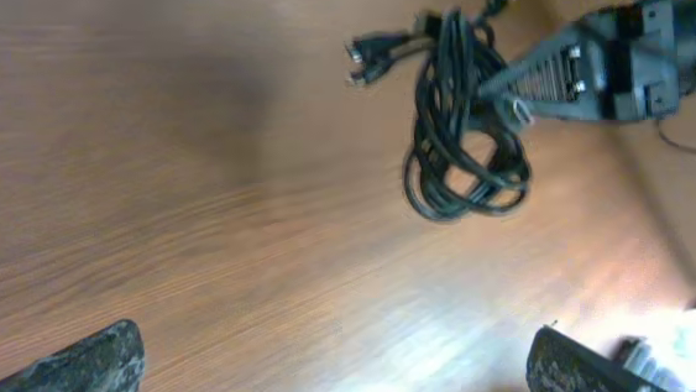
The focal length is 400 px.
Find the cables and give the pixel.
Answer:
[460,142]

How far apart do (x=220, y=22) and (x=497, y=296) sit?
0.41m

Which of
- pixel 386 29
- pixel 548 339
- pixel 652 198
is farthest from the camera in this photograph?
pixel 652 198

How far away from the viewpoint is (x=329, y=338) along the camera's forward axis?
1.080 feet

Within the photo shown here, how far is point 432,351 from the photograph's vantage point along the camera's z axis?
0.38m

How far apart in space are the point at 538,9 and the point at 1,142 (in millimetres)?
903

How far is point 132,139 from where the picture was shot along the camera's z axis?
301 mm

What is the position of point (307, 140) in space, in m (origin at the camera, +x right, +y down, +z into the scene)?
(-0.039, -0.053, 0.388)

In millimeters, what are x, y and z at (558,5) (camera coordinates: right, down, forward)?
(457, -414, 880)

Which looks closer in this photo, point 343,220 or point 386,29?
point 343,220

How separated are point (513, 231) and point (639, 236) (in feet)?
1.20

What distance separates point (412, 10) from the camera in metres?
0.57

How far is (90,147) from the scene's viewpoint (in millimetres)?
283

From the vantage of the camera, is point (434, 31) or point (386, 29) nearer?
point (434, 31)

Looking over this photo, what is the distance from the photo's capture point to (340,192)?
388 mm

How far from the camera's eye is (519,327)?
1.506ft

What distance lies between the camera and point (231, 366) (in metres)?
0.28

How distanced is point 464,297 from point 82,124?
38.1 cm
